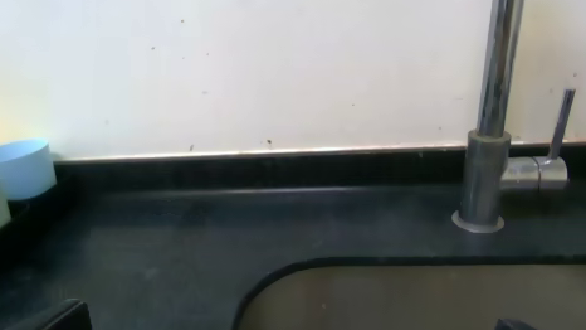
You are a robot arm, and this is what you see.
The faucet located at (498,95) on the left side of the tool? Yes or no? No.
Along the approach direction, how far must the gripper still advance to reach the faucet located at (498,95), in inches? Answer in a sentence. Ignoring sideways offset, the faucet located at (498,95) is ahead of the fingertips along the gripper's axis by 10.9 in.
